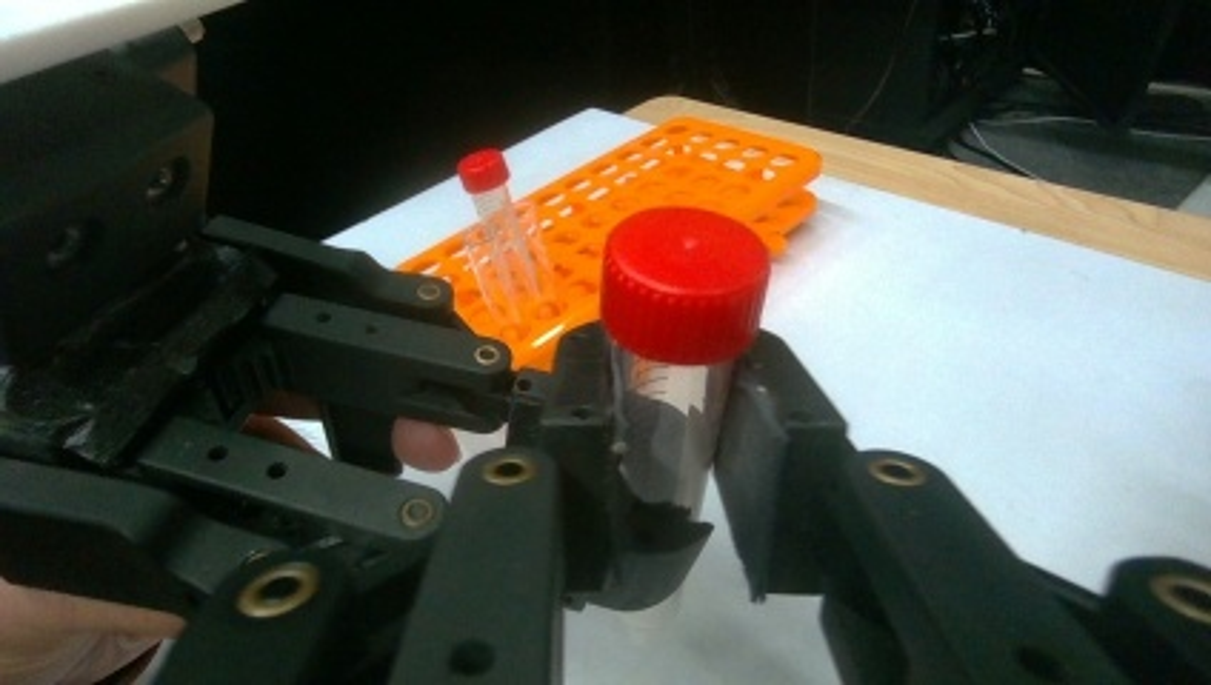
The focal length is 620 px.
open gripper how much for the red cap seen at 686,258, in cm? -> Maybe 1.9 centimeters.
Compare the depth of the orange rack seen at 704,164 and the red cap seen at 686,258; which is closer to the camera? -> The red cap sits closer.
